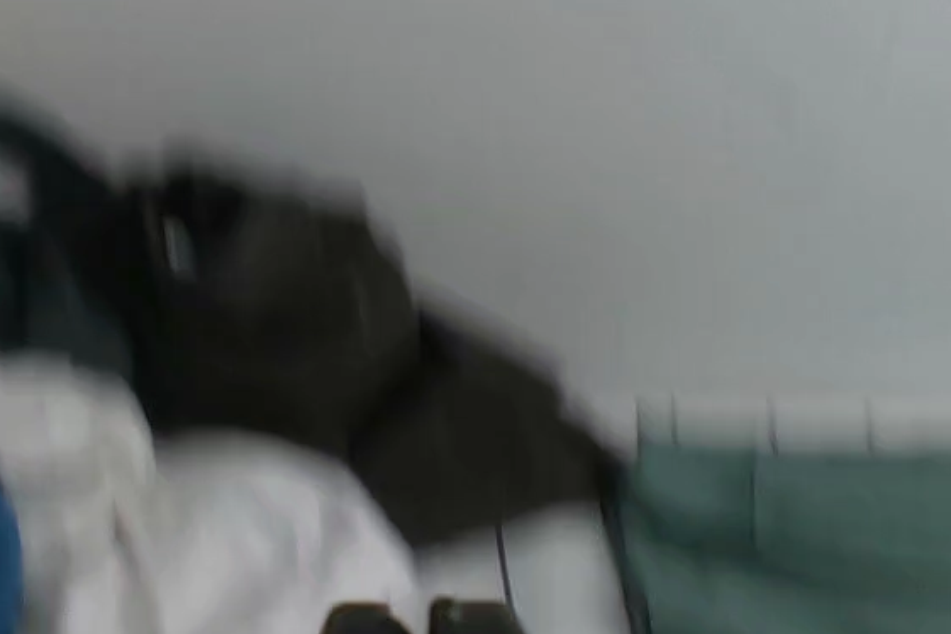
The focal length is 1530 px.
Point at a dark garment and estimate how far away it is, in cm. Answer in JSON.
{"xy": [246, 272], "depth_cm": 61.1}
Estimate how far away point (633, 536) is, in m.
0.67
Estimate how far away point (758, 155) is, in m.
0.71
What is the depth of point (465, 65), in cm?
67.3
